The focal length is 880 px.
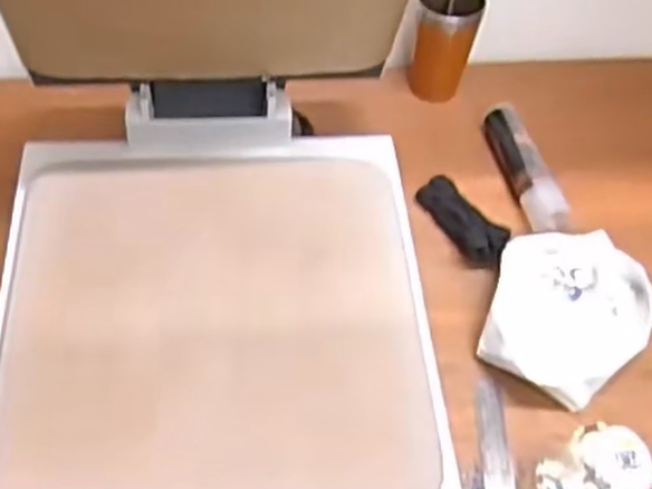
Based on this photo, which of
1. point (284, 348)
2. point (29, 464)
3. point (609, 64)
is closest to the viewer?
point (29, 464)

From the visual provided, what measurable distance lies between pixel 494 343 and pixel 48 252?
1.498 ft

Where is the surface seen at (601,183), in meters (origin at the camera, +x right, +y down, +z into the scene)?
(0.348, -0.079, 1.159)

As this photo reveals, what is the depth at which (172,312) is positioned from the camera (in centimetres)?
84.0

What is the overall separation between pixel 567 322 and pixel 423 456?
247 millimetres

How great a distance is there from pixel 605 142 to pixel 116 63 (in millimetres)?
654

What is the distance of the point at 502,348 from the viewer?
0.910 m

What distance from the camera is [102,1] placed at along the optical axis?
2.695ft

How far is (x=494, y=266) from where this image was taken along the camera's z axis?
97.7 centimetres

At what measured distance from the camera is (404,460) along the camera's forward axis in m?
0.780

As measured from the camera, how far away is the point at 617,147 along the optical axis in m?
1.191

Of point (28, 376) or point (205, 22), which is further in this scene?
point (205, 22)

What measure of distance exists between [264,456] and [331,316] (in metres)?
0.153

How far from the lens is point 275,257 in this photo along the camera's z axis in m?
0.886

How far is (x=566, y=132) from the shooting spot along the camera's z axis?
1.211 m

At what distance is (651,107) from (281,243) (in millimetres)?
613

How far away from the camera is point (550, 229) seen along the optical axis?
1.066 meters

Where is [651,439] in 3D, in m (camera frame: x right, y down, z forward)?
(0.323, 0.194, 0.925)

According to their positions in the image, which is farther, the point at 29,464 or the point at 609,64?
the point at 609,64

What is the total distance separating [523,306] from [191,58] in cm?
43.8

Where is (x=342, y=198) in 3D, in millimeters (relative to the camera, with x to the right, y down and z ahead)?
(15, -49, 925)

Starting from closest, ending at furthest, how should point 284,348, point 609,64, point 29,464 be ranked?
point 29,464 → point 284,348 → point 609,64
